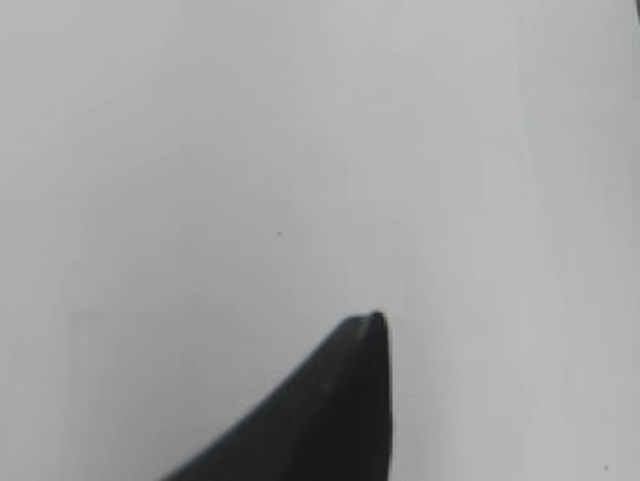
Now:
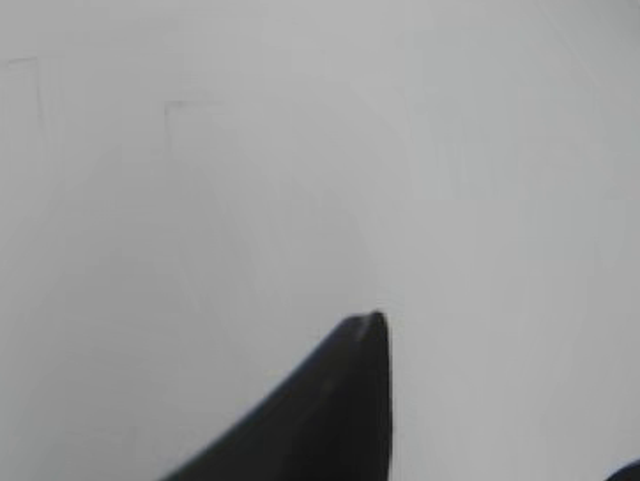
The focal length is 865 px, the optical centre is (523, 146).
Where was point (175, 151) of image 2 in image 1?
[3, 444]
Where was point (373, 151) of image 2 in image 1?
hidden
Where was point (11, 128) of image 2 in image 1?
out of view
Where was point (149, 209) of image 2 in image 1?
out of view
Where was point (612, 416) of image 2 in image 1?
out of view
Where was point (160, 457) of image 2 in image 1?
out of view
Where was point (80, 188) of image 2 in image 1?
out of view
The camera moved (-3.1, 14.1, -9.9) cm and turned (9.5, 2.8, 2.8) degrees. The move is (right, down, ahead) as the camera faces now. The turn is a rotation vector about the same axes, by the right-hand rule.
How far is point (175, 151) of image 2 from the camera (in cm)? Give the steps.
In image 1: (3, 444)
Lens distortion: small
Corrected for the turn = (3, 444) rotated by (-9.5, -2.8, -2.8) degrees = (-81, 659)
Disparity in y = 659 − 151 = 508 px
Pixels from centre = 659 − 146 = 513 px
Depth = (focal length × move down − pixels from centre × move ahead) ÷ disparity = (865 × 14.1 − 513 × (-9.9)) ÷ 508 = (12196.5 − (-5078.7)) ÷ 508 = 17275.2 ÷ 508 = 34.0 cm
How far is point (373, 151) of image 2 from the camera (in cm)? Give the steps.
In image 1: hidden, so can't triangulate
Depth ≈ 35.3 cm
